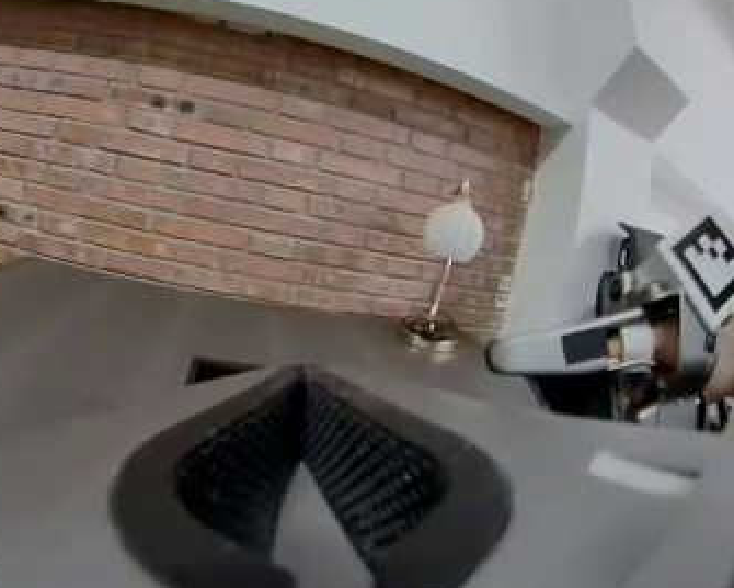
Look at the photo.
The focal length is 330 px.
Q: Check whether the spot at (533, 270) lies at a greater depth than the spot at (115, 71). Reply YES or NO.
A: YES
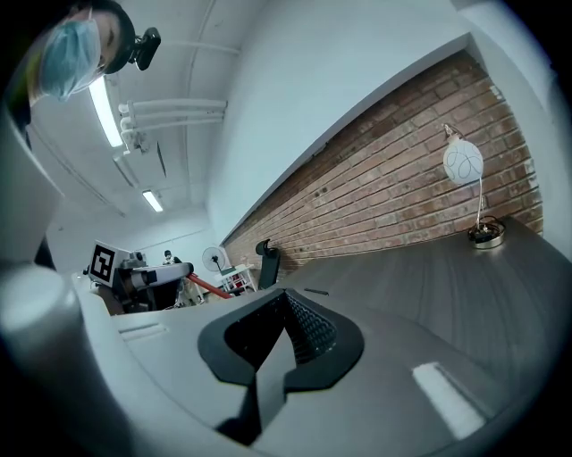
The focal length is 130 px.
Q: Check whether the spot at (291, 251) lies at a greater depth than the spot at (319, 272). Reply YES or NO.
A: YES
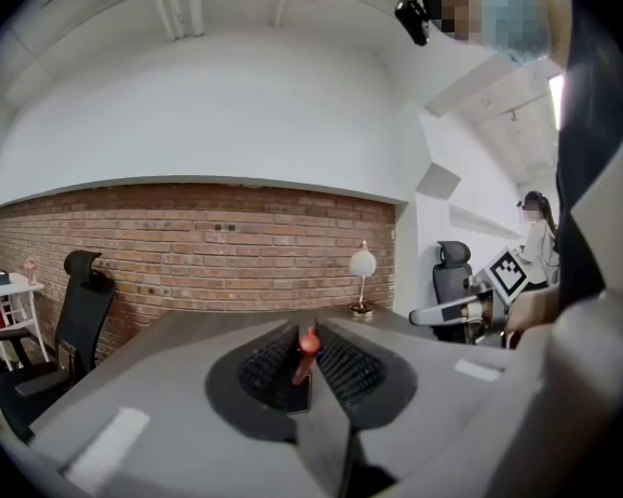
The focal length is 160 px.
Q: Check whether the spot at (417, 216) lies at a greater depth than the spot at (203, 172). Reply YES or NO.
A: YES
